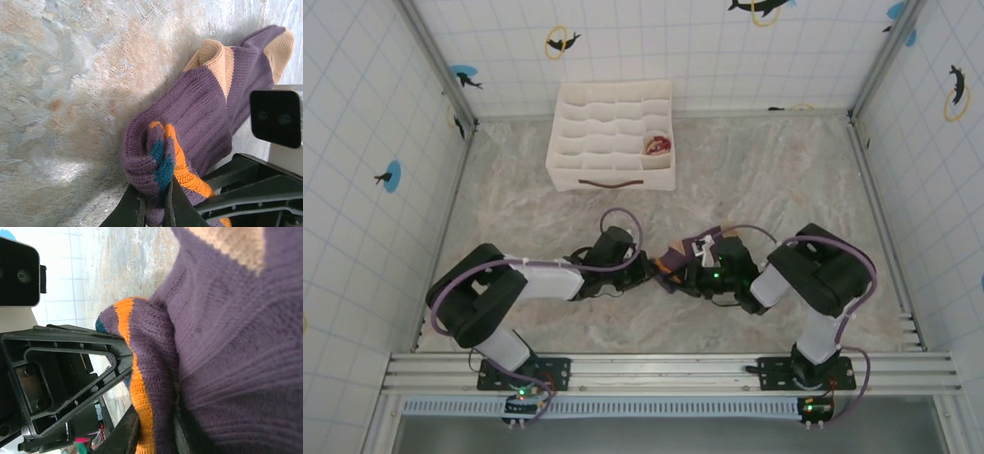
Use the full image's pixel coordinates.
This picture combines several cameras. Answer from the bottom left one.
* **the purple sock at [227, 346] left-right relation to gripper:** right
